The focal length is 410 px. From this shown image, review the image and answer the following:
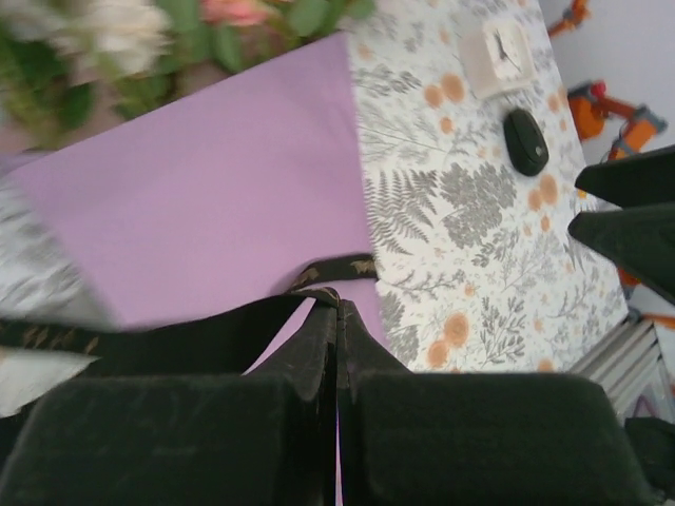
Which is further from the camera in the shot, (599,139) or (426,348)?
(599,139)

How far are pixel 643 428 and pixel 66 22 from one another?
68.2 centimetres

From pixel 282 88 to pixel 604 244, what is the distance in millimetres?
276

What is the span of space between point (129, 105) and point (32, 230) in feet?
0.373

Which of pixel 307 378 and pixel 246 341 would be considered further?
pixel 246 341

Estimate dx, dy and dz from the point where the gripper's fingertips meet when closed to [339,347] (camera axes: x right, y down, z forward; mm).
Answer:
(0, 3, -52)

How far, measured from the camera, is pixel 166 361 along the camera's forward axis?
290 millimetres

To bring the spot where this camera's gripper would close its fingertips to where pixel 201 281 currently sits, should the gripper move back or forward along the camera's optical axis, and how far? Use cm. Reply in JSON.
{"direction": "forward", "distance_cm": 15.4}

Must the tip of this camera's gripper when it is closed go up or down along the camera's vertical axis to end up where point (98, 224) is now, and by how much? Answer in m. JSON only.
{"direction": "up", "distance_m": 0.038}

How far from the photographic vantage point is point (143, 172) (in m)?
0.288

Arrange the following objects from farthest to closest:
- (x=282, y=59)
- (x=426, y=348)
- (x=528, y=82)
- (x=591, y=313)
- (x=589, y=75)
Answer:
(x=589, y=75)
(x=591, y=313)
(x=528, y=82)
(x=426, y=348)
(x=282, y=59)

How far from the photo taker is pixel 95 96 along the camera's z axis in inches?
11.66

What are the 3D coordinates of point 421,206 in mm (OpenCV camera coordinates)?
(102, -55, 479)

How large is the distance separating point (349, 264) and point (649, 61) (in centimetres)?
60.4

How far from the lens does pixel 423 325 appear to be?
463mm

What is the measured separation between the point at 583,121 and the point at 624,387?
1.487 feet

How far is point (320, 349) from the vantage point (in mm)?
94

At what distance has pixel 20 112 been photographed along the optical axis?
27.8cm

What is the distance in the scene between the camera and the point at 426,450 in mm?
30

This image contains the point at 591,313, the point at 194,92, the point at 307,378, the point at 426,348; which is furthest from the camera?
the point at 591,313

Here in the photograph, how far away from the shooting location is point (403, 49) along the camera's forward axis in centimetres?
48.9

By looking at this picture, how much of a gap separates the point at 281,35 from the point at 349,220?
0.173 m

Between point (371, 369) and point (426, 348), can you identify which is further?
point (426, 348)

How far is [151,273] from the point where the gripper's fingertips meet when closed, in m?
0.180

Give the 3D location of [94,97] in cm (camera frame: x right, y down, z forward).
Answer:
(-17.3, -11.3, 29.6)

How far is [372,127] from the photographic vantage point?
1.487ft

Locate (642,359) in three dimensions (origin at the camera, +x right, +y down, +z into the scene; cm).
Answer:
(53.1, 18.2, 70.1)
